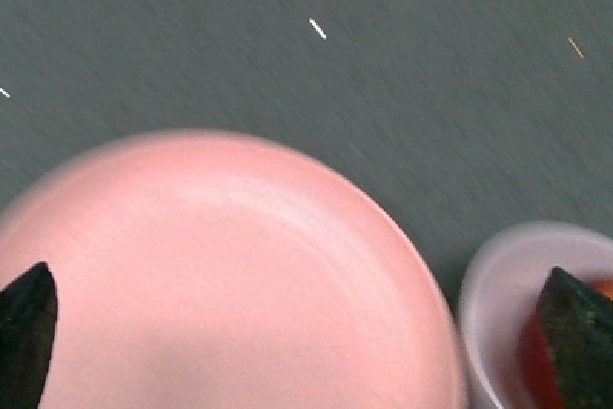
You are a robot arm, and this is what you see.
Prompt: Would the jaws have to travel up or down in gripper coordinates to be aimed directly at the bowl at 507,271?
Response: down

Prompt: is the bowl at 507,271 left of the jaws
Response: no

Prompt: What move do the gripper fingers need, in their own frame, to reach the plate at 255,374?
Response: 0.0 in left / 6.2 in down / 4.9 in forward

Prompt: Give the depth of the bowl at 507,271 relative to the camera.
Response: 12.3 in

